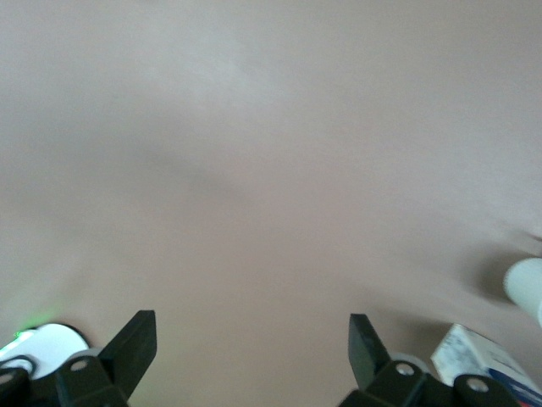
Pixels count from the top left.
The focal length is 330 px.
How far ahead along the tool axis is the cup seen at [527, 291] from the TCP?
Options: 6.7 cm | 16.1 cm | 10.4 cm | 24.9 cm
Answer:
24.9 cm
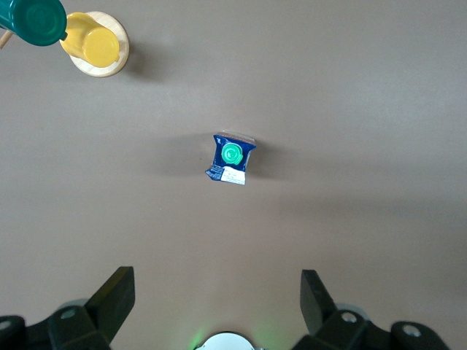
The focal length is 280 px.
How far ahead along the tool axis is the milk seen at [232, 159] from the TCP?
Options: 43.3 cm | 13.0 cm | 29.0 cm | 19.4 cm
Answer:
29.0 cm
